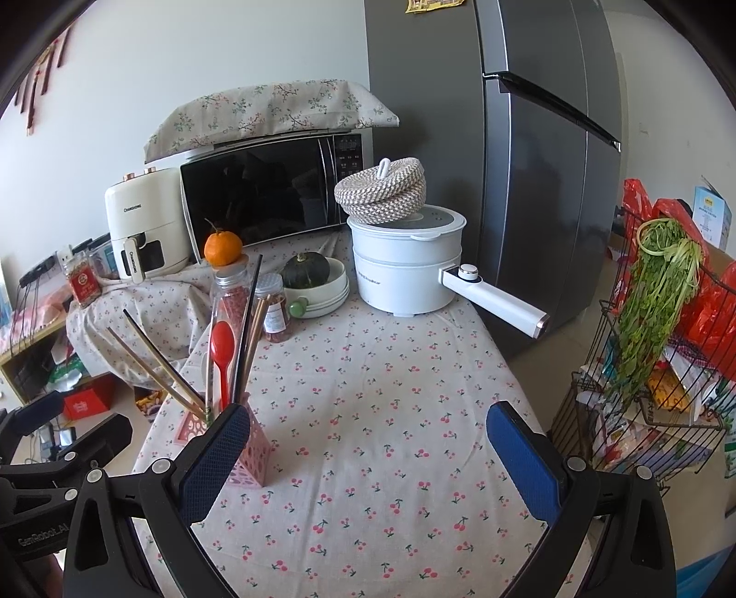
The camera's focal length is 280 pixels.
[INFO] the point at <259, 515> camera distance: 25.3 centimetres
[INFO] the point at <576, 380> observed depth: 50.5 centimetres
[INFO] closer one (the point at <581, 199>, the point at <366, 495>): The point at <366, 495>
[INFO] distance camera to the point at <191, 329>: 65.4 centimetres
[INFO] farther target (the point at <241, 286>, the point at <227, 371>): The point at <241, 286>
